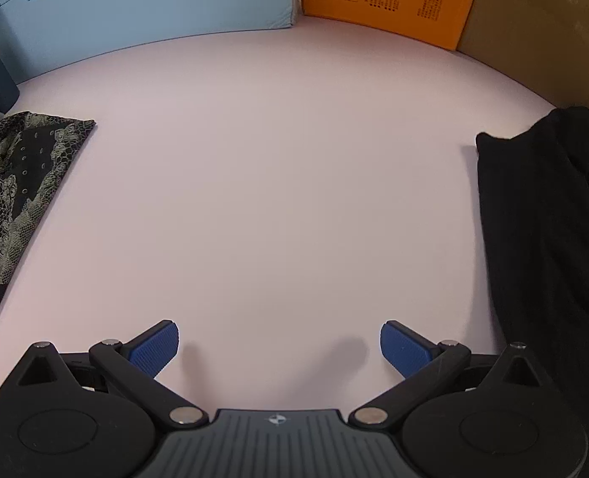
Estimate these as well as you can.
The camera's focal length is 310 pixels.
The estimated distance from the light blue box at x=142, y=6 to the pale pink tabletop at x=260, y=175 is 10.4 inches.
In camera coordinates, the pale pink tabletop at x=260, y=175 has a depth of 8.1 inches.
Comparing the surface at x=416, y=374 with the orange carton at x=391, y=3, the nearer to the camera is the surface at x=416, y=374.
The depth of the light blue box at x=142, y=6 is 9.8 inches.
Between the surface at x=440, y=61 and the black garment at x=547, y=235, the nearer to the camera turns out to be the black garment at x=547, y=235.
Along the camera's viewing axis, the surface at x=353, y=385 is 5.9 inches out.
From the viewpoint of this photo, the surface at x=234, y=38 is 11.6 inches away.
